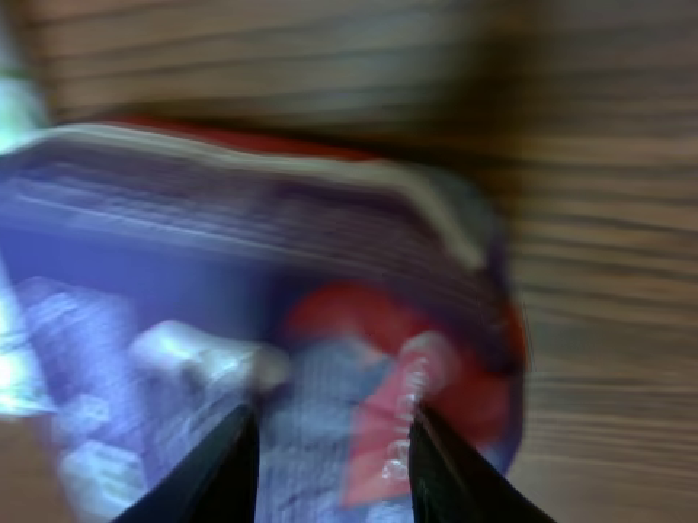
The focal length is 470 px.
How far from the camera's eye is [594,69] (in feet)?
0.35

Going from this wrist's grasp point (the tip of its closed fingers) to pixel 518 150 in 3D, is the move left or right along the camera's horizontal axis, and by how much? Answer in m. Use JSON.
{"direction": "right", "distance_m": 0.046}

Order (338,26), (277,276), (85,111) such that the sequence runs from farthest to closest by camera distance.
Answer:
1. (85,111)
2. (338,26)
3. (277,276)

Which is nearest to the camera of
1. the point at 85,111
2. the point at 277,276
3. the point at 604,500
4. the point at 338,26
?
the point at 277,276

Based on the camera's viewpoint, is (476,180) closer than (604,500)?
Yes

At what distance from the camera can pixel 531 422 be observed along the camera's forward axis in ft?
0.52

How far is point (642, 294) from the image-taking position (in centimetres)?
12.9

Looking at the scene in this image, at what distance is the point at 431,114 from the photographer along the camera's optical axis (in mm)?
118

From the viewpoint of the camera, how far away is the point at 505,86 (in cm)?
11.1

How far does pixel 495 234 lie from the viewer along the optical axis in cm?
12.7

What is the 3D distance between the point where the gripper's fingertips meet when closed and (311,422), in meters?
0.005

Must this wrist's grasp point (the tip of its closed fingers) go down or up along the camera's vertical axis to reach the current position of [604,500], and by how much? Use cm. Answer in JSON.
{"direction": "down", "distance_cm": 5.0}

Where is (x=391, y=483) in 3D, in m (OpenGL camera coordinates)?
(0.009, -0.048, -0.102)

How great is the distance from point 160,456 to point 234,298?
5.2 cm

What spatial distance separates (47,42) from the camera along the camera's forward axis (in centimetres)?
12.9

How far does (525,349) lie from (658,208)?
2.09 inches

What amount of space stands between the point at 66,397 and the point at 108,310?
0.108ft

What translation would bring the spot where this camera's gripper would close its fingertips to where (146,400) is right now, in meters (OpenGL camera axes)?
(-0.042, 0.003, -0.010)

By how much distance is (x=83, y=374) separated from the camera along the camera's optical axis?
0.351 ft

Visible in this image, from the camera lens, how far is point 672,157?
112mm

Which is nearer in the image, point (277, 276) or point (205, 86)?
point (277, 276)

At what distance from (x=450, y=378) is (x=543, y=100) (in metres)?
0.07

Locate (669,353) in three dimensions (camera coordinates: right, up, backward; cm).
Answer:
(9.1, -2.6, -13.6)

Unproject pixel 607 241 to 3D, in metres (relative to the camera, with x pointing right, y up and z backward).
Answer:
(0.067, 0.005, -0.125)

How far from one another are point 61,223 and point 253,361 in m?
0.05
